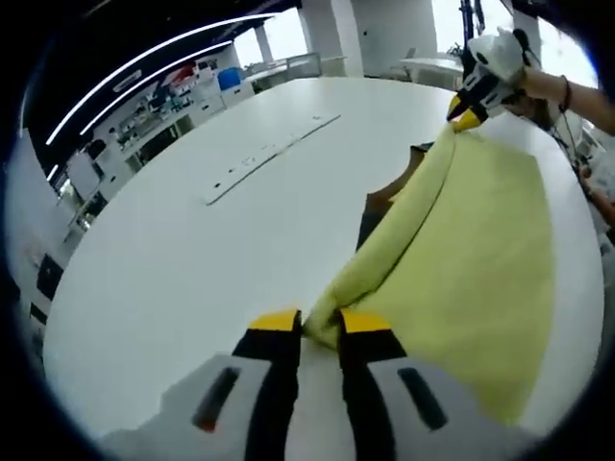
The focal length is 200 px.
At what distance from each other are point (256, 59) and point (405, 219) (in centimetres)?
730.1

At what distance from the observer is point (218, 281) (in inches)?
6.64

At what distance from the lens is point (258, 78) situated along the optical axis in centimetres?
195.5

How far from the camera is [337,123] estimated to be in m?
0.337

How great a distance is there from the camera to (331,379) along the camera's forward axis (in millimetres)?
103

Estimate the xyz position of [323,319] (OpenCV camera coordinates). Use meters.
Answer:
(0.004, 0.058, 0.118)

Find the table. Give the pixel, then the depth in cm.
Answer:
(192,250), 20.2 cm

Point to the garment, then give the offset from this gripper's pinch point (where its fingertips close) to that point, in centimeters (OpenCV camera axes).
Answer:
[461, 250], offset (12.2, -3.1, 1.2)

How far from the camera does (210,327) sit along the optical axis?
0.139 m

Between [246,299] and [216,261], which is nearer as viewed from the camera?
[246,299]

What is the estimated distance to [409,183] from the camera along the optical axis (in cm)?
17.6

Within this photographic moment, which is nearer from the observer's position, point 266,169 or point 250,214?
point 250,214

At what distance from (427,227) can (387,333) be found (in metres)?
0.108

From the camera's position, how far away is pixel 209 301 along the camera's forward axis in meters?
0.157

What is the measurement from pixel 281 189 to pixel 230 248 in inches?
3.61

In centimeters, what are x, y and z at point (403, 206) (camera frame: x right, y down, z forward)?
(7.2, -1.7, 15.8)

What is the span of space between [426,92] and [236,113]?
61.4 centimetres

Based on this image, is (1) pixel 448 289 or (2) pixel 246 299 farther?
(2) pixel 246 299

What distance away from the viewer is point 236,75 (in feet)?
5.766
